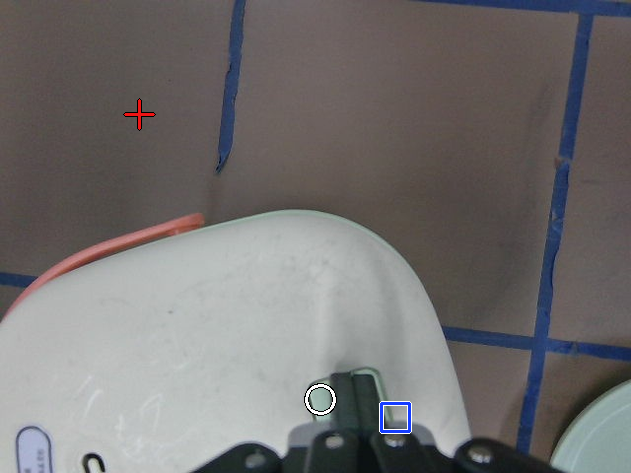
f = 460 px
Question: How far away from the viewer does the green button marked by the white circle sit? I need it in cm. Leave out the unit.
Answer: 15.4

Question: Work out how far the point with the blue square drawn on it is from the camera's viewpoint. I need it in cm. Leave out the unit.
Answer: 15.6

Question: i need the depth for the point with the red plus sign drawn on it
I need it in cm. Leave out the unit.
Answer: 34.2

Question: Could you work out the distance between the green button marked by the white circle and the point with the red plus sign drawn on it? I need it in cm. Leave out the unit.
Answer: 27.4

